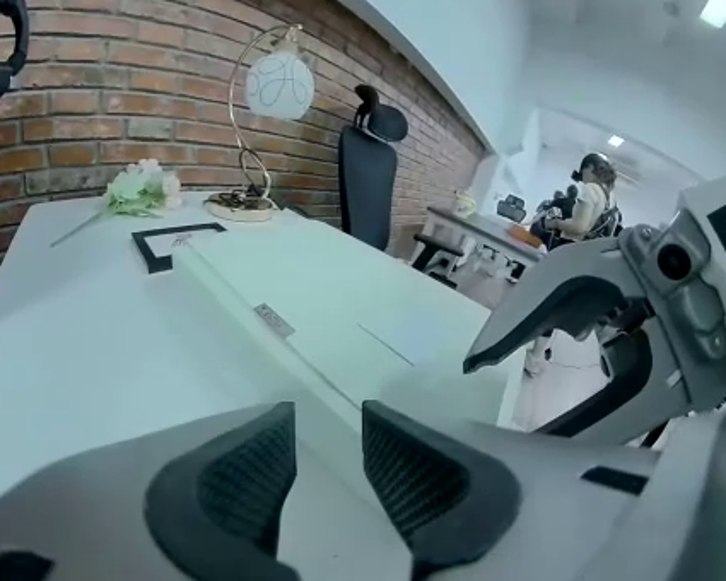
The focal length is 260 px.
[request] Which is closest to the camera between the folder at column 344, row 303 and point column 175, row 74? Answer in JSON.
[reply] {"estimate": "folder at column 344, row 303"}
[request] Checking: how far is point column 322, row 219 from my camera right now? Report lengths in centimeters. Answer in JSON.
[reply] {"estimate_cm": 109.4}
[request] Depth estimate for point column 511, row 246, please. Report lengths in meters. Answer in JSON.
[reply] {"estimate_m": 1.393}
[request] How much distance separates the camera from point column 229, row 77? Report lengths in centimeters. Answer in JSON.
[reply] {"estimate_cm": 50.5}
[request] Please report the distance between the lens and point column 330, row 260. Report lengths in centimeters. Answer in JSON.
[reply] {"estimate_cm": 29.0}
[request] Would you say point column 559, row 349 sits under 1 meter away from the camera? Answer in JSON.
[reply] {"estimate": false}
